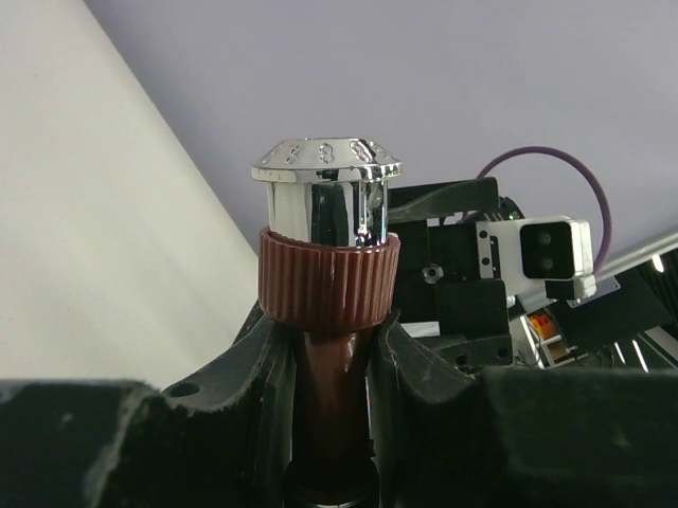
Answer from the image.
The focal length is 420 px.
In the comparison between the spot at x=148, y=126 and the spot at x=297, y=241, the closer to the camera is the spot at x=297, y=241.
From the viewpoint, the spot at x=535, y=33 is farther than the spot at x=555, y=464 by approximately 67 centimeters.
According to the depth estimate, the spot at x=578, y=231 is 28 centimeters from the camera.
